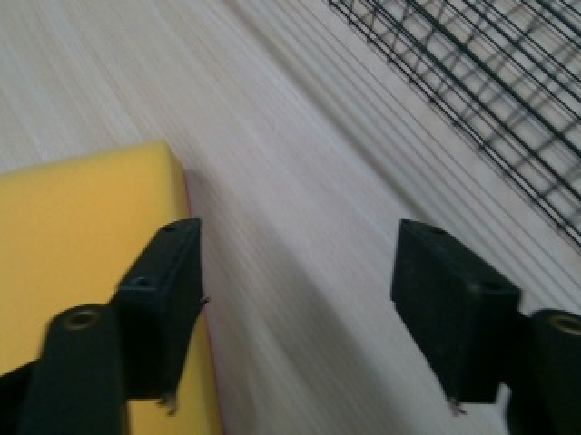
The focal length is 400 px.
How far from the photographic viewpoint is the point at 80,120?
167 mm

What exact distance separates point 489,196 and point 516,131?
31 mm

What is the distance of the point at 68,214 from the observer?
12.7 centimetres

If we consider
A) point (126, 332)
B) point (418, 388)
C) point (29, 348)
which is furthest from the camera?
point (418, 388)

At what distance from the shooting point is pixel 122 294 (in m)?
0.066

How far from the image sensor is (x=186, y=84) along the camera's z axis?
0.171m

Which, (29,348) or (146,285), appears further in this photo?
(29,348)

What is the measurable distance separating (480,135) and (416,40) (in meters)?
0.050

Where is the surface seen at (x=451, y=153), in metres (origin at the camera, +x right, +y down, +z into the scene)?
(0.063, -0.026, 0.161)

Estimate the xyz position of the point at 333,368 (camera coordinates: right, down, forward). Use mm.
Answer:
(15, 53, 138)

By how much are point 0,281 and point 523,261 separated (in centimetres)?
18.1

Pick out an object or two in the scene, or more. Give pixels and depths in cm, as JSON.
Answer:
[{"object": "sponge", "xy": [55, 245], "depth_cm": 12.4}]

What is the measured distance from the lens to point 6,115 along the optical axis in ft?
0.550

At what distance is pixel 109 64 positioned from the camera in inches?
6.89

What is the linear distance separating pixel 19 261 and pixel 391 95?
0.155 meters

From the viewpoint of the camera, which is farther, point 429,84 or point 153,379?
point 429,84

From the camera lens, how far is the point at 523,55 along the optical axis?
0.571ft

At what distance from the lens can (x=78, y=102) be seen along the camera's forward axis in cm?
16.9
